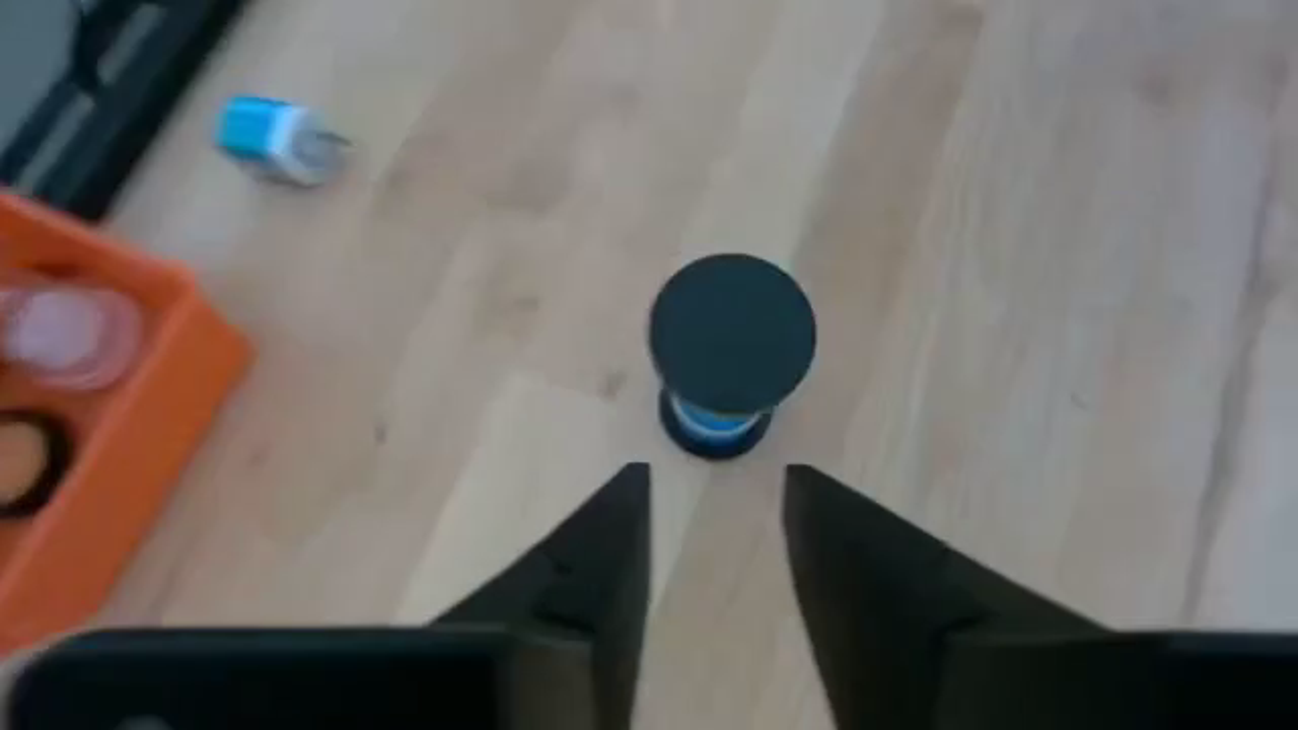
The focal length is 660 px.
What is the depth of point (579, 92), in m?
0.306
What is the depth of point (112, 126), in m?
0.290
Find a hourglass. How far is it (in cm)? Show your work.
Pixel: (733, 347)
Endpoints: (653, 305), (786, 395)
Apparent span = √((786 - 653)² + (395 - 305)²) = 161 px
Physical span ≈ 4.2 cm
Distance = focal length · physical span / apparent span = 660 · 4.2 / 161 = 17.2 cm
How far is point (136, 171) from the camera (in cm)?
30.1
